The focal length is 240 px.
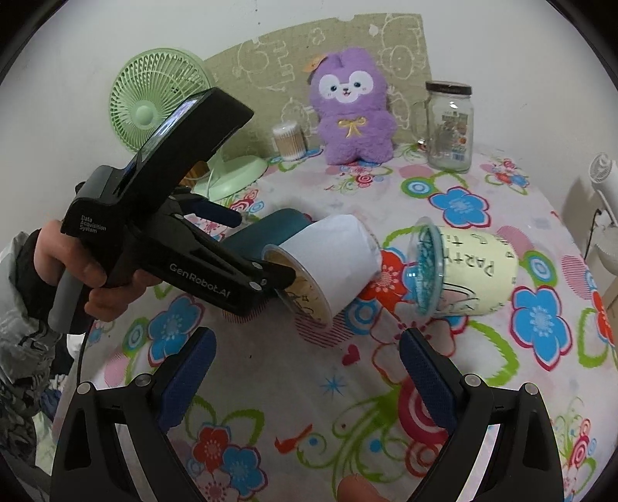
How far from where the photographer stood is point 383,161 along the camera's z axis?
36.6cm

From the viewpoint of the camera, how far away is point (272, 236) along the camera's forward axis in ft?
0.683

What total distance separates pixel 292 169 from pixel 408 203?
240 millimetres

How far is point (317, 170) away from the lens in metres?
0.398

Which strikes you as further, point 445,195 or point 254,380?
point 445,195

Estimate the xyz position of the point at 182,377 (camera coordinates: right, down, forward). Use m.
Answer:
(-0.048, 0.044, 0.075)

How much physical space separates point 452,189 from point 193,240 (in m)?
0.320

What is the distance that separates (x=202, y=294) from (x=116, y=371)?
0.232 meters

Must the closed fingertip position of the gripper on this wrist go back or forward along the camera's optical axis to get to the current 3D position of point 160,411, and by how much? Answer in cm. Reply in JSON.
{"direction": "back", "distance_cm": 7.3}

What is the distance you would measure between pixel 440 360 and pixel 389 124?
0.379 m

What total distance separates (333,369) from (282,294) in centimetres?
7.6

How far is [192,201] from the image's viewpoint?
19.2cm

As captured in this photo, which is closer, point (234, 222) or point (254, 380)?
point (254, 380)

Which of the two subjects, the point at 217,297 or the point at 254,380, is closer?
the point at 217,297

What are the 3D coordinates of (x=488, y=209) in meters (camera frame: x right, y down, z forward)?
(0.230, -0.069, 0.232)

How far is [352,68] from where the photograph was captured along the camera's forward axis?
0.968 ft

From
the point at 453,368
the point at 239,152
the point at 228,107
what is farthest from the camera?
the point at 239,152

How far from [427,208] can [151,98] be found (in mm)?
426

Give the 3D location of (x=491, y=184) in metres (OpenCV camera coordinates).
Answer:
(0.276, -0.119, 0.264)

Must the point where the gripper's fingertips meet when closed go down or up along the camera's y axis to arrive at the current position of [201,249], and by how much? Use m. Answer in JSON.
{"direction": "up", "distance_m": 0.044}

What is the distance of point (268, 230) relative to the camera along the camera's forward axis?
8.42 inches

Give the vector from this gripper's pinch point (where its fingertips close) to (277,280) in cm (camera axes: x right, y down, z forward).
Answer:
(-2.3, -2.5, 4.0)

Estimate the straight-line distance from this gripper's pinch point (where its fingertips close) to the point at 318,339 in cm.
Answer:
6.0

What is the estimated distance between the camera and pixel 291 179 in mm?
395

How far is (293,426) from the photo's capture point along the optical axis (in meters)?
0.139

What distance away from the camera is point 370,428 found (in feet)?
0.413

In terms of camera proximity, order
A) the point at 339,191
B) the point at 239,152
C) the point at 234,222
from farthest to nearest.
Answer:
1. the point at 239,152
2. the point at 339,191
3. the point at 234,222
